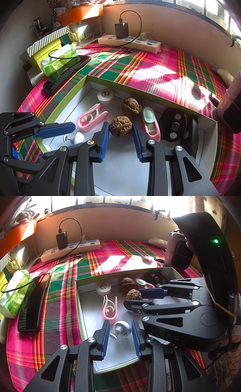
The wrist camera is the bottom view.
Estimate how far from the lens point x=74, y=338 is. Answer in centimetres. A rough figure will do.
Roughly 12 centimetres.

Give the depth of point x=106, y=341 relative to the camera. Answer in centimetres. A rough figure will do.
I'd estimate 9 centimetres.

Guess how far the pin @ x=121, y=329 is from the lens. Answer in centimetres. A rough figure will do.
Estimated at 11 centimetres.

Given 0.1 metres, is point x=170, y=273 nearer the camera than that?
No

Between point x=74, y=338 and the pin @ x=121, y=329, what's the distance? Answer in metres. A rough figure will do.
Close to 0.08 metres.

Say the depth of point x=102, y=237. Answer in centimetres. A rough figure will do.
Maybe 41 centimetres.

